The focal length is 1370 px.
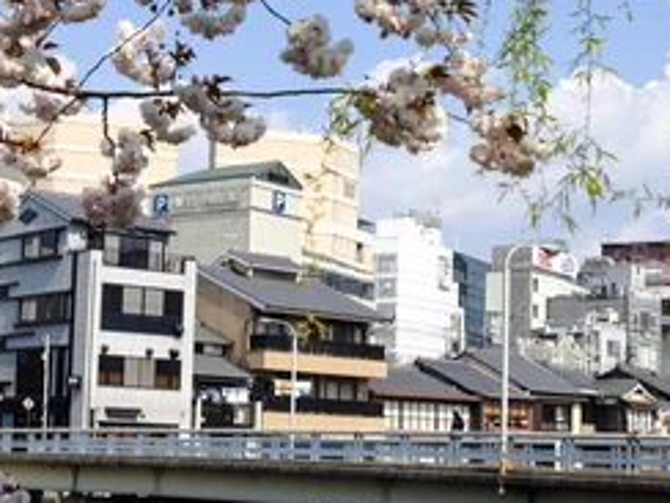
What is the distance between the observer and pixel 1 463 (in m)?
41.2

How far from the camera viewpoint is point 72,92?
5.73m

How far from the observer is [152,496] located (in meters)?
36.4

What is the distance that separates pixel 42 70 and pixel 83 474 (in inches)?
1293

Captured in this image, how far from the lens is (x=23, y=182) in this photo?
327 inches

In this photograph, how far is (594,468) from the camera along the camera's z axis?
26.6 m

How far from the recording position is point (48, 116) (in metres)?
7.52

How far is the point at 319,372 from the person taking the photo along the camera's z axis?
6255 cm

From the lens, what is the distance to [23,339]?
55.2 m

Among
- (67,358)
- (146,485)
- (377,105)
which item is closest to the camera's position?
(377,105)

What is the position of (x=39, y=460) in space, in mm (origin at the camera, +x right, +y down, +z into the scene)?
(-8595, 6076, 39416)

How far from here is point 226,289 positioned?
6326cm

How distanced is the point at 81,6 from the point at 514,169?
2.97 m

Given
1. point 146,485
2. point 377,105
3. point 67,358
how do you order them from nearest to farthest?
1. point 377,105
2. point 146,485
3. point 67,358

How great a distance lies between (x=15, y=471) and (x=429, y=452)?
15.1 meters

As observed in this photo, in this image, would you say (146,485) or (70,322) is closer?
(146,485)

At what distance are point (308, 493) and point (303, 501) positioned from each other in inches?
9.1

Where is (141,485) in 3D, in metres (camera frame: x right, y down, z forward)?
(-5.19, 6.25, 36.42)

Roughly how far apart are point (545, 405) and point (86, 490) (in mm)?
37708

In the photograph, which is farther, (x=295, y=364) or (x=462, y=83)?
(x=295, y=364)

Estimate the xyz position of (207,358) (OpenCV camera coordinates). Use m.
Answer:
(-5.66, 4.74, 60.33)

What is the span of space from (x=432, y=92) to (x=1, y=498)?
3832 millimetres
